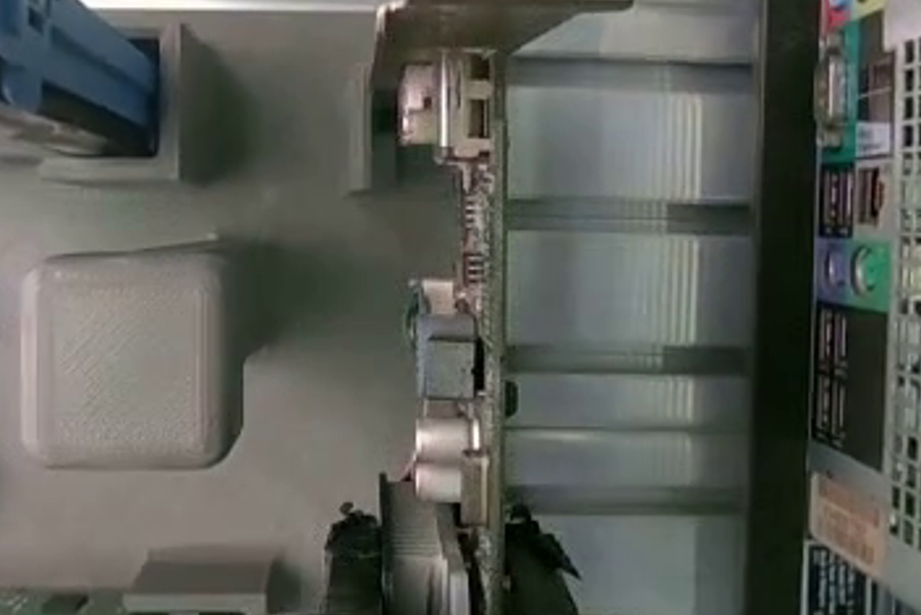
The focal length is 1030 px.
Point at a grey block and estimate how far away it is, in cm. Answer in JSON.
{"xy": [181, 582], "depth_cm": 26.4}
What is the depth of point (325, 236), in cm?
27.7
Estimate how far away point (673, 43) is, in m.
0.285
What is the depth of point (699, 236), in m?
0.287
